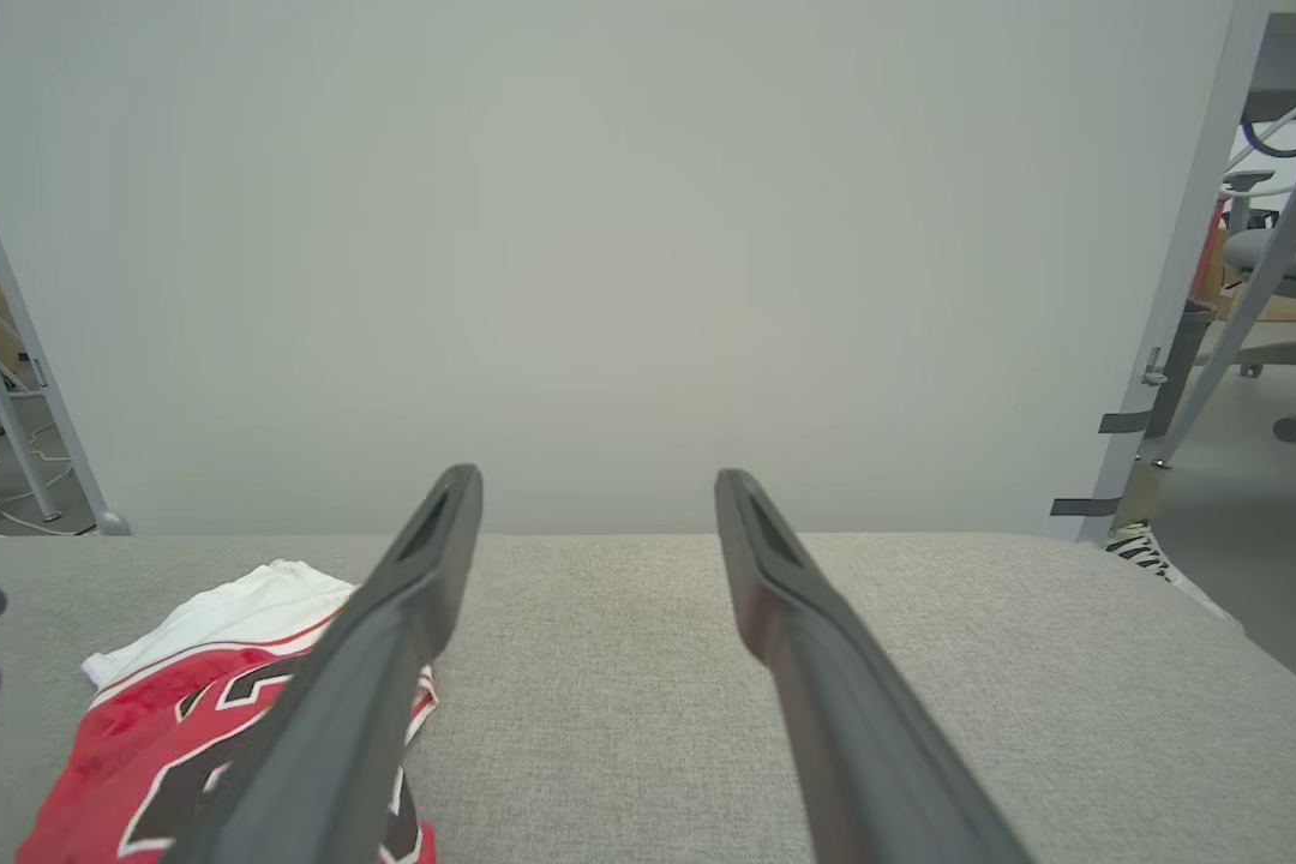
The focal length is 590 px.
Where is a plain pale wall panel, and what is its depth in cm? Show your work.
Location: (580, 239)
Edges: (15, 268), (1163, 268)
Apparent span = 1163 - 15 = 1148 px
True span ≈ 115.2 cm
Distance = focal length · true span / apparent span = 590 · 115.2 / 1148 = 59.2 cm
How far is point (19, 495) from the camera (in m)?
1.385
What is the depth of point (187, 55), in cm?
52.9
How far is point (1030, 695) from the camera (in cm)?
28.1
